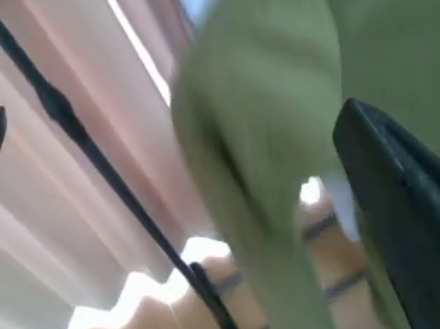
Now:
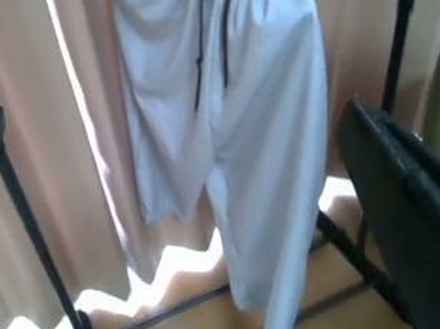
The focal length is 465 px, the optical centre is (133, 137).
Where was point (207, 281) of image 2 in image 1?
[314, 211]
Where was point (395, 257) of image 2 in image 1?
on the gripper
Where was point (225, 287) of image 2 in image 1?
[335, 214]
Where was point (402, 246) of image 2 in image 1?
on the gripper
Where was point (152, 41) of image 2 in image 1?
out of view
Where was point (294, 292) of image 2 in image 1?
hidden
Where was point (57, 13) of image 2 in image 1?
out of view
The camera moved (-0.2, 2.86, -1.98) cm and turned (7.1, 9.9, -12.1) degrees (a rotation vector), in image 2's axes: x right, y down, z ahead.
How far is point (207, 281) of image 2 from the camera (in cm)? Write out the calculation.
Same point in image 1: (314, 211)
Lens distortion: small
Without the rotation = (314, 211) rotated by (-7.1, -9.9, 12.1) degrees = (206, 294)
Parallax in y = 294 - 281 = 13 px
Pixels from centre = 294 - 137 = 157 px
Depth = (focal length · move down - pixels from centre · move ahead) / parallax = (465 · 2.86 - 157 · (-1.98)) / 13 = (1329.9 - (-310.86)) / 13 = 1640.76 / 13 = 126.2 cm
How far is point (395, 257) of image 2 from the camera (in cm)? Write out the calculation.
Same point in image 1: it moves with the camera, so can't triangulate
Depth ≈ 12.6 cm
